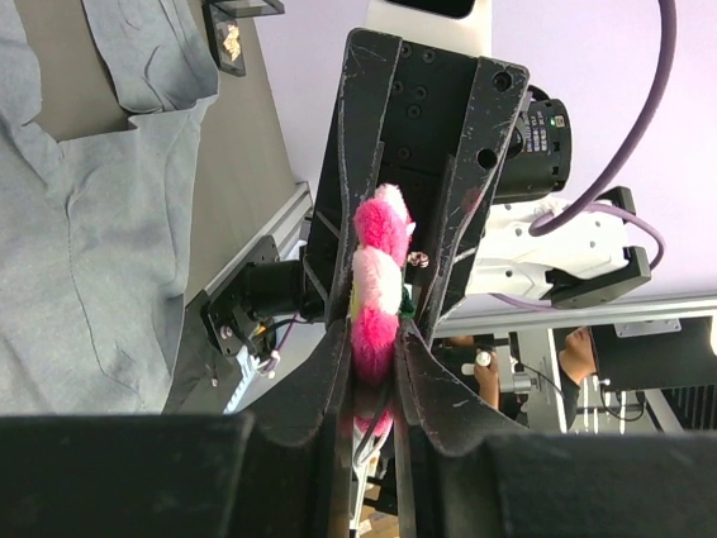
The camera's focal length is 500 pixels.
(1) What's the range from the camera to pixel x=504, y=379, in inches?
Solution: ~41.4 inches
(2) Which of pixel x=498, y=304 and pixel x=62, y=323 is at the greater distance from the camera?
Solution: pixel x=498, y=304
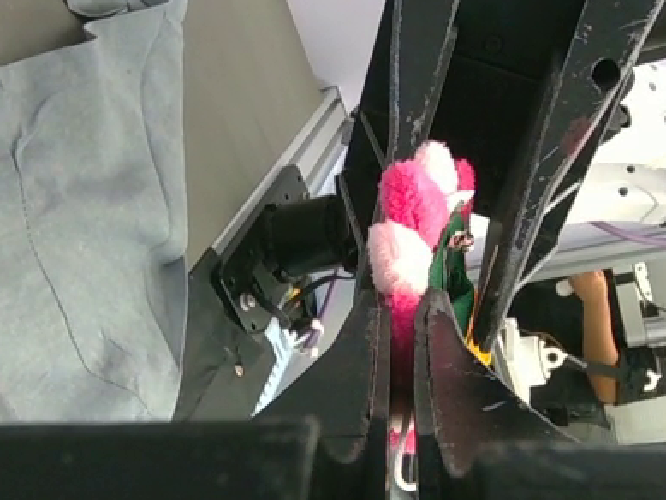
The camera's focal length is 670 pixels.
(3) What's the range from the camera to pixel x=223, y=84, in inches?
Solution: ~22.4 inches
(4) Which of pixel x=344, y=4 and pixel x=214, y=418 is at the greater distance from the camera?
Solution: pixel x=344, y=4
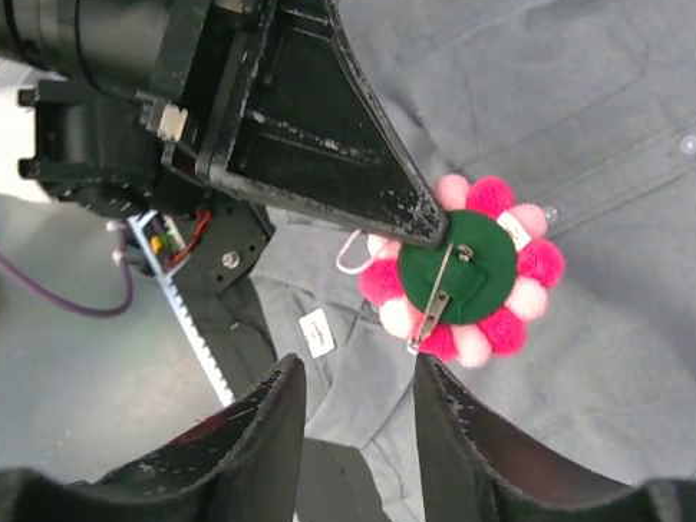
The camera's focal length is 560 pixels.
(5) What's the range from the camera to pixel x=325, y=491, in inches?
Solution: ~16.6 inches
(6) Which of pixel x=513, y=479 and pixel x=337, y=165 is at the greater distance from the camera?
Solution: pixel x=337, y=165
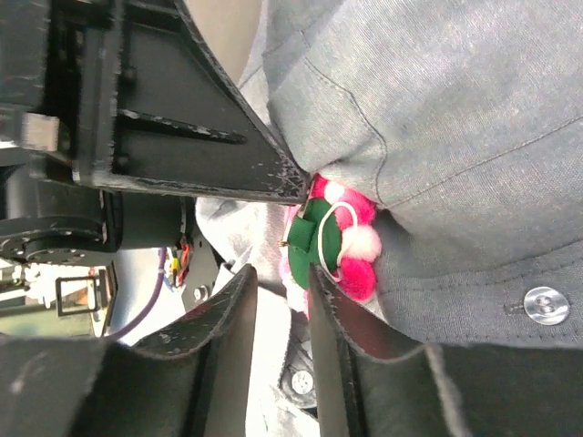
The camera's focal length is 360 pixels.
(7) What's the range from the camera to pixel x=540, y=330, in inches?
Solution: ~4.2 inches
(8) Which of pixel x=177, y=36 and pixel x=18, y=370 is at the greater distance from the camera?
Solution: pixel x=177, y=36
